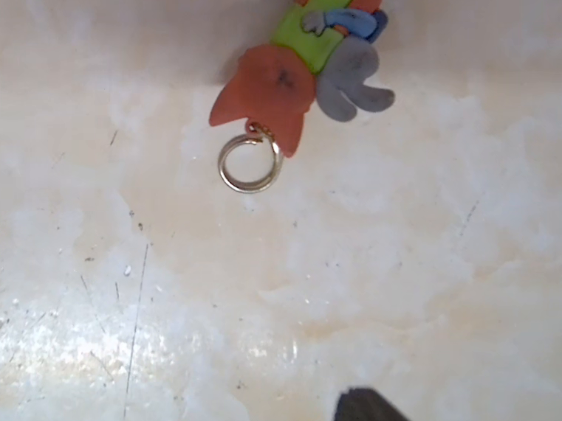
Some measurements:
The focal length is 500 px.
From the camera's viewpoint, the closer of pixel (519, 249) and pixel (283, 74) is pixel (283, 74).
From the camera's viewpoint, the closer of pixel (241, 278) and pixel (497, 411) is pixel (241, 278).
From the camera's viewpoint, the closer of pixel (367, 52) and pixel (263, 350) is pixel (367, 52).
Looking through the camera, pixel (74, 203) is about 173 mm away.
Pixel (74, 203) and pixel (283, 74) are 85 mm apart.
